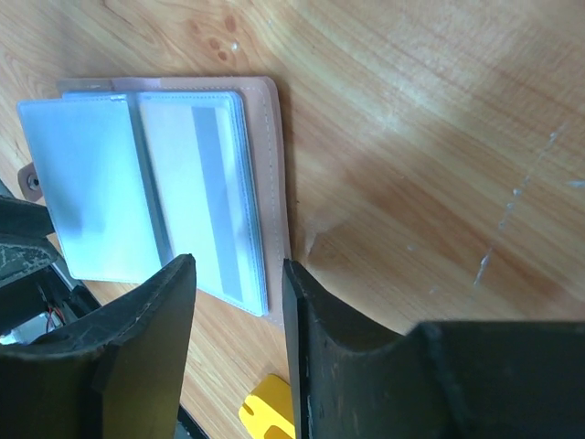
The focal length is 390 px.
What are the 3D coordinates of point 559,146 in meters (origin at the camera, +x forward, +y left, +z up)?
(0.091, -0.058, 0.016)

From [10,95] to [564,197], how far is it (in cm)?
33.8

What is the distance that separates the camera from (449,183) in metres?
0.109

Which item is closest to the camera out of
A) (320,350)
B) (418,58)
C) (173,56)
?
(320,350)

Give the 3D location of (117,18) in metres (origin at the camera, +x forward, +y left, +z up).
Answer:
(0.163, 0.076, 0.088)

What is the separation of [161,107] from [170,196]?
0.039m

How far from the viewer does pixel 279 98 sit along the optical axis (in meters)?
0.130

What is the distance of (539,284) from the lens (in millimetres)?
106

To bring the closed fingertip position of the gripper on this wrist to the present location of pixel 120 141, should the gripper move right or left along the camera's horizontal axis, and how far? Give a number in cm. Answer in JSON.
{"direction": "left", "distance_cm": 5.4}

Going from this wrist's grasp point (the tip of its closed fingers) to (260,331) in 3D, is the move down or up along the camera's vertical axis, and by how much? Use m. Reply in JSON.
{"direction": "down", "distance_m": 0.038}

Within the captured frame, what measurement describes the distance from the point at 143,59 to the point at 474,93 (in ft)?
0.433

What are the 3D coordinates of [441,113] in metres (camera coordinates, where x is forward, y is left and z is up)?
(0.103, -0.037, 0.027)

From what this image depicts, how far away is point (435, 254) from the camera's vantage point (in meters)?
0.119

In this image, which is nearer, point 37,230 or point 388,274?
point 388,274

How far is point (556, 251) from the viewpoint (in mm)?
100

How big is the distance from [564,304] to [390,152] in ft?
0.188

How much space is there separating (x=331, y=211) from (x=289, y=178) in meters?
0.019

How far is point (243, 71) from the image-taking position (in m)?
0.134

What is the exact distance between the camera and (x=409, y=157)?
11.2 centimetres

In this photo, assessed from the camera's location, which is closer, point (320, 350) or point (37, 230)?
point (320, 350)

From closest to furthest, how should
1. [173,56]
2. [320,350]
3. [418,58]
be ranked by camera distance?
[320,350]
[418,58]
[173,56]

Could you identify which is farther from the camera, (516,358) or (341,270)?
(341,270)

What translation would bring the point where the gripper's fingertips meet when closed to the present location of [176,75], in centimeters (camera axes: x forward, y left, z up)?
(0.7, 2.6, 7.6)

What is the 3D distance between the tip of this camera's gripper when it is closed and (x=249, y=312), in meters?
0.036

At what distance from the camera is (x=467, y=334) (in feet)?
0.115

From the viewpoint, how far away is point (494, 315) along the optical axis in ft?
0.381

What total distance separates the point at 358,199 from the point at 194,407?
0.238 m
